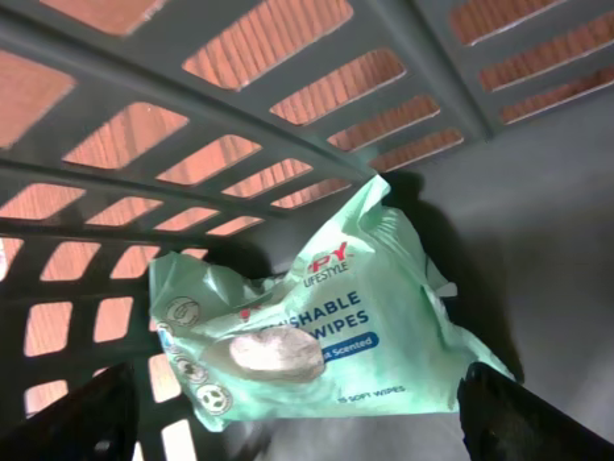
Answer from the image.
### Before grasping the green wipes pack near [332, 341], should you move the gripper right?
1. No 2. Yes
2. Yes

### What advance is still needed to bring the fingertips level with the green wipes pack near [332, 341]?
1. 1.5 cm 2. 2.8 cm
2. 2.8 cm

